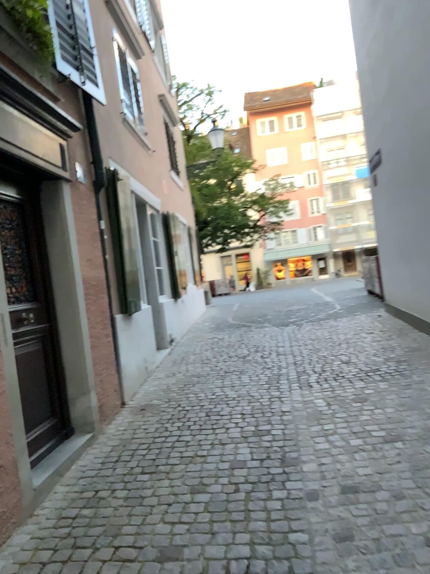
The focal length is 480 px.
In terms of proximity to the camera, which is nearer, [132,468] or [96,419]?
[132,468]

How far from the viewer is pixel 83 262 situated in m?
4.05

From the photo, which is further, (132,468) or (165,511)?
(132,468)

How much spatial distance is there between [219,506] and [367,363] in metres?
2.76

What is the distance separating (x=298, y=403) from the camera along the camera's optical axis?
404 centimetres

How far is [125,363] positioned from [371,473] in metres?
2.81

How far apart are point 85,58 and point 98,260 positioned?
1.93m

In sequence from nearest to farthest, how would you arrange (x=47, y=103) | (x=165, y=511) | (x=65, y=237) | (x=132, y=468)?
(x=165, y=511), (x=132, y=468), (x=47, y=103), (x=65, y=237)

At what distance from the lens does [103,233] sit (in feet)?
15.1

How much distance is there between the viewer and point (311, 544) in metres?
2.17

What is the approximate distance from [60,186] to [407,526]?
10.7ft

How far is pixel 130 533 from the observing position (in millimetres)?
2416

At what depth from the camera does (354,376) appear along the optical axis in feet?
14.8

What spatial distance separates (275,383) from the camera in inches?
185

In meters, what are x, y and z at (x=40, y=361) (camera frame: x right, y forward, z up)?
(-1.25, 3.47, -0.58)

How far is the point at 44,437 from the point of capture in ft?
11.2

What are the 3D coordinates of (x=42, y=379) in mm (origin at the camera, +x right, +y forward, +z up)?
(-1234, 3477, -706)

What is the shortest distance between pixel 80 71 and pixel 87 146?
66 cm

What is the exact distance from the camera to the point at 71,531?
249 cm

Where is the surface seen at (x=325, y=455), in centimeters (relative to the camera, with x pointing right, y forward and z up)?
(69, 303, -109)

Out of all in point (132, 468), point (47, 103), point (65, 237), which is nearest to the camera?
point (132, 468)

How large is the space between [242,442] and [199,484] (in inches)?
24.8
